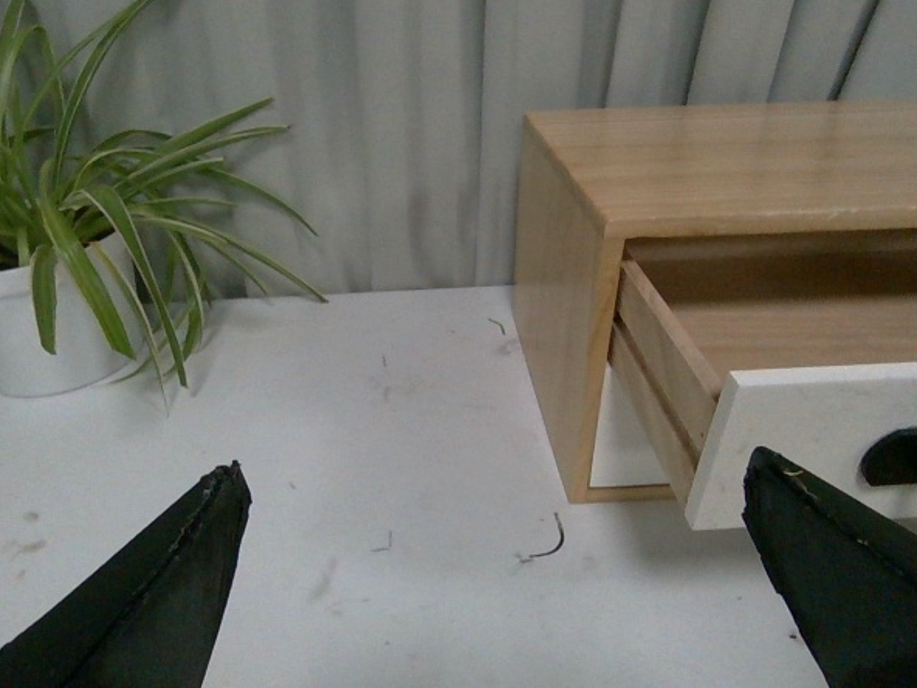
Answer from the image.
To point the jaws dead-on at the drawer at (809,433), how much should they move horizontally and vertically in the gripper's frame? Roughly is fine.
right by 14 centimetres, down by 8 centimetres
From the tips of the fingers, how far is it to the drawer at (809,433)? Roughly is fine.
19 centimetres
